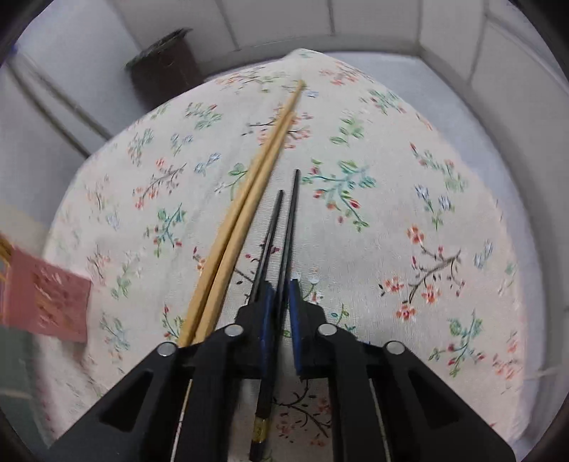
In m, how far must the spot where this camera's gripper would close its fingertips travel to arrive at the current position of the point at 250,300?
0.02

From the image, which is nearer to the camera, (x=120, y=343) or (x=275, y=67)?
(x=120, y=343)

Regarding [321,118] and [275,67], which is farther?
[275,67]

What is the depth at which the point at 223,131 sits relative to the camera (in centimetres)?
17.1

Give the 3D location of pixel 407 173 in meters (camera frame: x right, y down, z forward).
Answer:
(0.084, -0.041, 0.124)

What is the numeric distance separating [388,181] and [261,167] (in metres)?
0.09

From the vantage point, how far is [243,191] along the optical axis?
142mm

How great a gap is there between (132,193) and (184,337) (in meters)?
0.14

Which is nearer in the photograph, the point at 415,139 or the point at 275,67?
the point at 415,139

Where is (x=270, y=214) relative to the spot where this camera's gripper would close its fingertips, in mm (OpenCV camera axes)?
(-7, -49, 5)

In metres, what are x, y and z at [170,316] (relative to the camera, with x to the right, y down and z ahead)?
(-0.074, 0.055, 0.127)

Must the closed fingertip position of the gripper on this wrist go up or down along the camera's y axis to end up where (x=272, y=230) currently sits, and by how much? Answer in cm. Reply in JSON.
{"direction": "up", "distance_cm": 3.9}

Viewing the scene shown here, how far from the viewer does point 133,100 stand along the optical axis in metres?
0.58

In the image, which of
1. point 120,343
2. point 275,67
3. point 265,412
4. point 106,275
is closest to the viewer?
point 265,412

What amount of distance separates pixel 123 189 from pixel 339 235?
0.20 metres

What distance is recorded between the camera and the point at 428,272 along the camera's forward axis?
0.10 metres

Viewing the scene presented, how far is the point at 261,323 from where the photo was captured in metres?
0.08

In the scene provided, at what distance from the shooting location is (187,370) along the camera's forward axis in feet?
0.20

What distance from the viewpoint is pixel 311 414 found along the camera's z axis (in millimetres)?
91

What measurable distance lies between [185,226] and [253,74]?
0.576 ft

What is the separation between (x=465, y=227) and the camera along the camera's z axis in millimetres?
104

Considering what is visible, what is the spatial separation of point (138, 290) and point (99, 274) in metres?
0.07

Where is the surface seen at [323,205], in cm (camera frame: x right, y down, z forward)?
(2.5, -1.7, 12.7)

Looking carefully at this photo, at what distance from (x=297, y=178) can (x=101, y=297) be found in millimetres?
199

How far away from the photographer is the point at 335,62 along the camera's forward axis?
18.0 cm

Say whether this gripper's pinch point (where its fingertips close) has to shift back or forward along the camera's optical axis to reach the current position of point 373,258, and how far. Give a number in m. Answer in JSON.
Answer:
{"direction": "back", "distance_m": 0.018}

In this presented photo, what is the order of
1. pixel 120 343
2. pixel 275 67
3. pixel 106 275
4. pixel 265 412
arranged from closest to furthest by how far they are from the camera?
1. pixel 265 412
2. pixel 120 343
3. pixel 106 275
4. pixel 275 67
